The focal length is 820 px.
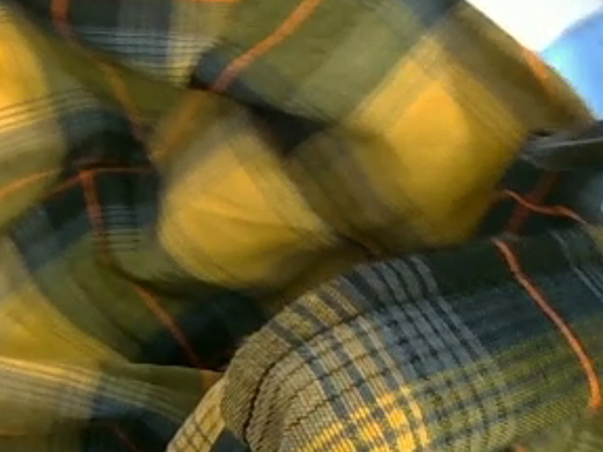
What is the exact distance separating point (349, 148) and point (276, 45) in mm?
42

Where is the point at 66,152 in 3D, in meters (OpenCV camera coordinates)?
(-0.097, -0.030, 0.339)

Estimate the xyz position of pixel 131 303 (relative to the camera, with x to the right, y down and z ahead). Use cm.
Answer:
(-6.9, 3.2, 33.0)

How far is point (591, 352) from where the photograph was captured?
11.8 centimetres

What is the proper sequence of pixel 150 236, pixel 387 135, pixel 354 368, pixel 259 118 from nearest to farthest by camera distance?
pixel 354 368 < pixel 387 135 < pixel 259 118 < pixel 150 236

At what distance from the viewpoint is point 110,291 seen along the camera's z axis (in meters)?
0.329

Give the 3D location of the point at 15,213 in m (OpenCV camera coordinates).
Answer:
(-0.113, -0.005, 0.323)

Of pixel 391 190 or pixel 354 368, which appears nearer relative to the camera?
pixel 354 368

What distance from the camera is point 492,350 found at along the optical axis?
106 mm

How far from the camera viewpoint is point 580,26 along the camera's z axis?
52.3 cm

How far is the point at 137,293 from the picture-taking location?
0.332m

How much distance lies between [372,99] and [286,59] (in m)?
0.032

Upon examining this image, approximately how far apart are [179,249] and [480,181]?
11.8 centimetres

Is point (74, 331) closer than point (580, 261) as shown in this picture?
No

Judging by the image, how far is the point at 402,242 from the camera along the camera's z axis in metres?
0.281

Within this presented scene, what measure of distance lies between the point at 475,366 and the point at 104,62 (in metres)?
0.237

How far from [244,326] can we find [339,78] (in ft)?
0.365

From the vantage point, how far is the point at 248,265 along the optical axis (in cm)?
31.3

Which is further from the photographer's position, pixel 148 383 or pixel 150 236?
pixel 150 236

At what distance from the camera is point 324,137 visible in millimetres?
280

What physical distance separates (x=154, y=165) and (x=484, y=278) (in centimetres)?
23.3

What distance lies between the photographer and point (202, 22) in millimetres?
282

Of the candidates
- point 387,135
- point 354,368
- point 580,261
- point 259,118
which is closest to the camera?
point 354,368
